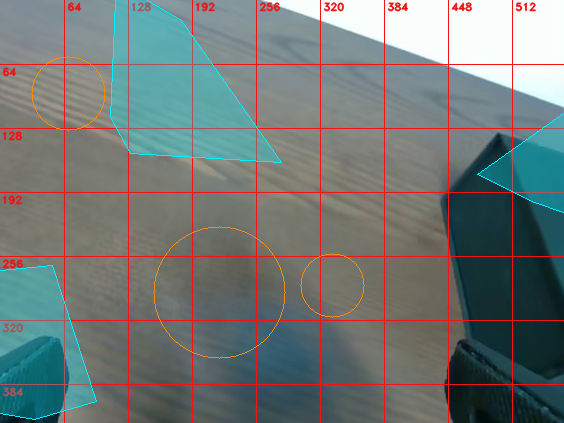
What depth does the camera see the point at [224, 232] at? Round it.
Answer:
Close to 30 centimetres.
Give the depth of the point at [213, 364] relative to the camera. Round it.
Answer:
The point at [213, 364] sits about 24 centimetres away.
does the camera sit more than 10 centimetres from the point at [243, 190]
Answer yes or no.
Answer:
yes
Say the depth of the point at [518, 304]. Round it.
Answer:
Close to 27 centimetres.
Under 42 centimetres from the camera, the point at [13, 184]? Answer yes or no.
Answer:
yes
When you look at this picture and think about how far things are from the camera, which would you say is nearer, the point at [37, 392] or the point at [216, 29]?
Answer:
the point at [37, 392]
